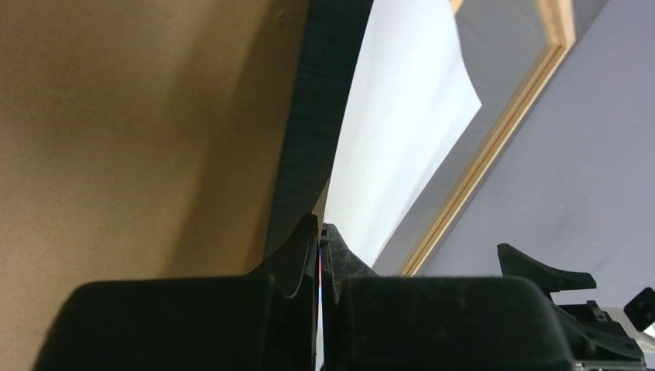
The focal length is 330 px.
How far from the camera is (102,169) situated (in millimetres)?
128

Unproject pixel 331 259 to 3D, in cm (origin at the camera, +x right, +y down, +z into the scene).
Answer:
(0.1, 2.1, 9.6)

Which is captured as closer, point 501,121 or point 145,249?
point 145,249

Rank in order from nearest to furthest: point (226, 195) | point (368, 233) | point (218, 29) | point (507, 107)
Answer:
point (218, 29) < point (226, 195) < point (368, 233) < point (507, 107)

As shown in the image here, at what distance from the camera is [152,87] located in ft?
0.404

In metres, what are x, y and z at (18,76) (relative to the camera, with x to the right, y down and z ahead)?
(-0.090, -0.032, 0.096)

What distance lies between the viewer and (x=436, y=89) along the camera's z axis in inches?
10.87

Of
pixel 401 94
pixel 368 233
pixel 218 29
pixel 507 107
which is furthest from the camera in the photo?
pixel 507 107

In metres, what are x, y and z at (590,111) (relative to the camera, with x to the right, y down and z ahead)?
(0.444, -0.126, 0.558)

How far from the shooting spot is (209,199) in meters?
0.175

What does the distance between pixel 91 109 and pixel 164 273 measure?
10.1 centimetres

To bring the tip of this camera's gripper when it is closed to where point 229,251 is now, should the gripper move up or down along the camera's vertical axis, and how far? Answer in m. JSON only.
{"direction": "down", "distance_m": 0.023}

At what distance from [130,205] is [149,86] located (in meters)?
0.054

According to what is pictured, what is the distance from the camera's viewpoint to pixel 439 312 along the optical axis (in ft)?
0.105

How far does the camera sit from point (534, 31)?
36.2 cm

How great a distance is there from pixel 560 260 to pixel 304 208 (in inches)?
23.43

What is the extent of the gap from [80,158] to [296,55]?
0.100 m

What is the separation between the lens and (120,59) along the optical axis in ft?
0.365

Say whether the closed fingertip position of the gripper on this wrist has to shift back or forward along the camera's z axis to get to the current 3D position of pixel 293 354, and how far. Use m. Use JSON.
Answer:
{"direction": "back", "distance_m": 0.094}

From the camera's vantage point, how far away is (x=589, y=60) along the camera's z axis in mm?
549

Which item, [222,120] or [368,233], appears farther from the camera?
[368,233]

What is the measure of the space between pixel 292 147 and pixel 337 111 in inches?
1.45

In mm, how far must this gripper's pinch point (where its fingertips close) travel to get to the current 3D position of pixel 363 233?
198

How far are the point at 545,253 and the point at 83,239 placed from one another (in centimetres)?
71.9

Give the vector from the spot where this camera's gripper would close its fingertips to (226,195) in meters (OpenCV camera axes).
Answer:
(-0.052, -0.013, 0.032)

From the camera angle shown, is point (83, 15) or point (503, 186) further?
point (503, 186)

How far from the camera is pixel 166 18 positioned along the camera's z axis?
0.113 meters
